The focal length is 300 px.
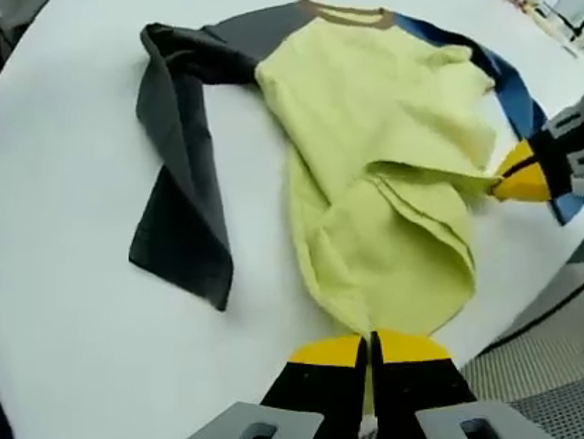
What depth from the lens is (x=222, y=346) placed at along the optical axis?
5.63 inches

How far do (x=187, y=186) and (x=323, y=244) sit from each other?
0.07 m

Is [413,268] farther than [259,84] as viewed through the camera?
No

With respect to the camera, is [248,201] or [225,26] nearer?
[248,201]

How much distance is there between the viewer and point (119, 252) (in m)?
0.15

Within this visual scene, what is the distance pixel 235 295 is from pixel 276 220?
0.05 metres

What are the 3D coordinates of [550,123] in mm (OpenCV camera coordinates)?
(200, -75, 162)

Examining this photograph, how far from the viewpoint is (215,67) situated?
216mm

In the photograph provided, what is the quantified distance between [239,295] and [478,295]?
15.4 centimetres

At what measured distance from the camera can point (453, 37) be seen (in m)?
0.31

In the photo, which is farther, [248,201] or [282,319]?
[248,201]

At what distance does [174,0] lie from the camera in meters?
0.29

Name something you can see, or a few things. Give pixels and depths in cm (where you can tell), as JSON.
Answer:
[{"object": "yellow shirt", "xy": [369, 143], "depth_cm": 19.9}, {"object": "white table", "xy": [44, 72]}, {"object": "grey mesh chair", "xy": [581, 398]}]

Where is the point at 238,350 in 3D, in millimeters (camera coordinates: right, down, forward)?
(-30, 67, 143)

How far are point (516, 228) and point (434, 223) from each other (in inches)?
4.36

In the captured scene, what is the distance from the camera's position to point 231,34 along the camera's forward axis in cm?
25.7

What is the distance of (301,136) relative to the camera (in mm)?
196

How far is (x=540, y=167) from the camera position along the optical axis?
0.524 ft
